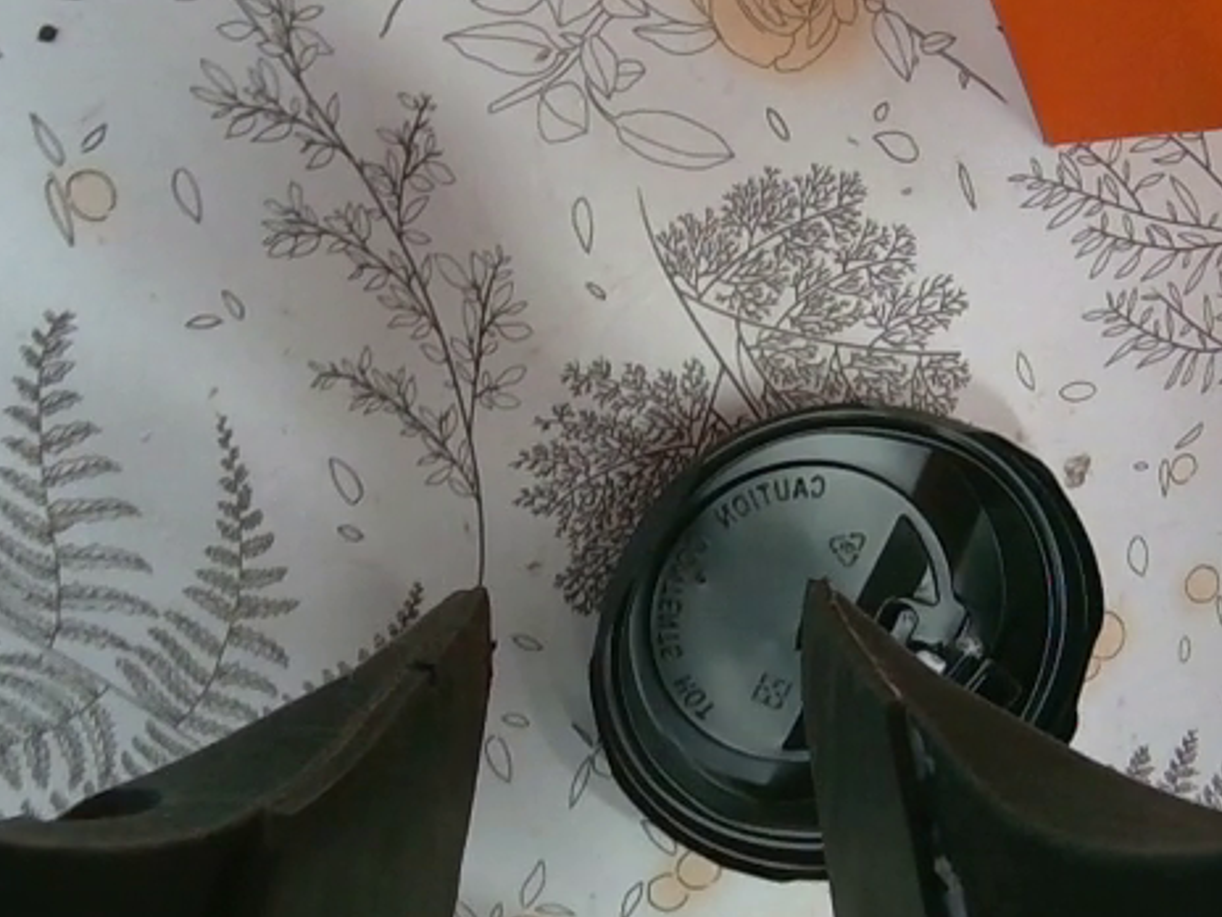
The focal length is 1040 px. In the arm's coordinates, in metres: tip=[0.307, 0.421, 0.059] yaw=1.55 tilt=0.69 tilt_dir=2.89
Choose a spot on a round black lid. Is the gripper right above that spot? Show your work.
Round black lid: at (733, 628)
Where the gripper would land: (612, 552)
Error right in the image ~ 0.023 m
Error up in the image ~ -0.018 m
Image right, in the arm's axes = (cos(yaw), sin(yaw)) = (cos(1.55), sin(1.55)) = (0.021, 1.000)
Image up, in the arm's axes = (-sin(yaw), cos(yaw)) = (-1.000, 0.021)
Move = error right * image right + error up * image up = 0.023 * (0.021, 1.000) + (-0.018) * (-1.000, 0.021) = (0.018, 0.023) m
New position = tip + move = (0.307, 0.421) + (0.018, 0.023) = (0.325, 0.444) m
Length of the move = sqrt(0.018**2 + 0.023**2) = 0.029 m
Lined up (within 0.02 m)? 0.029 >= 0.02, so no
